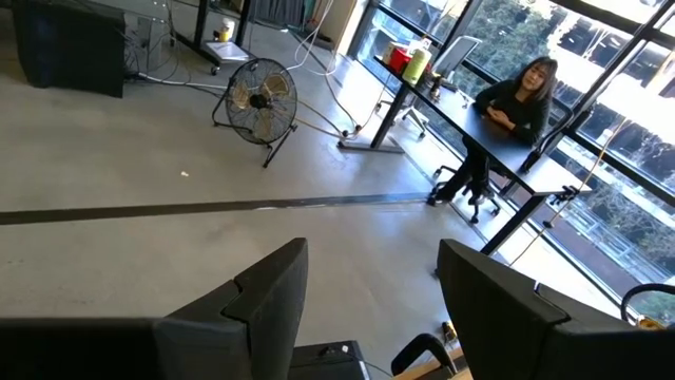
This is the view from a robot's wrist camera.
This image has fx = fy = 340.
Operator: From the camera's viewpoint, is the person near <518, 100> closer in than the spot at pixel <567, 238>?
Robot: Yes.
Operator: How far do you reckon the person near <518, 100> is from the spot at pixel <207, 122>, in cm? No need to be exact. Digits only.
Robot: 221
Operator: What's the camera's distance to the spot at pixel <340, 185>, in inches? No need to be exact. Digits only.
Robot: 97
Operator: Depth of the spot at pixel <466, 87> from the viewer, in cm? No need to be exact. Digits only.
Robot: 373
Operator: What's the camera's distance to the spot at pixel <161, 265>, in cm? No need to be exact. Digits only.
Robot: 143
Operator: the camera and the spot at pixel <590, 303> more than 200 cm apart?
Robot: Yes.
